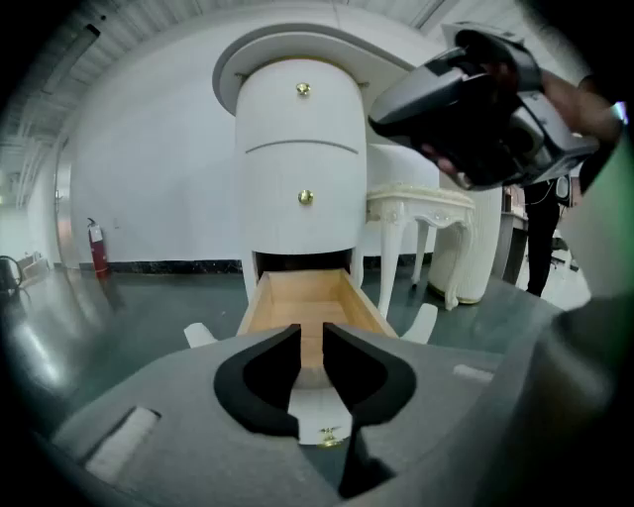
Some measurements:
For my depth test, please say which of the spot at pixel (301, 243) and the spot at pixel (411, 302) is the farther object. the spot at pixel (411, 302)
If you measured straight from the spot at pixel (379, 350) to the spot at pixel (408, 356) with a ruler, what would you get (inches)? around 0.6in
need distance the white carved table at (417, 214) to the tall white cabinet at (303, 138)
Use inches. around 12.6in
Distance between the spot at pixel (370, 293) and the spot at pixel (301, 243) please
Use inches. around 18.7in
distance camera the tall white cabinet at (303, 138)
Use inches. around 9.4in
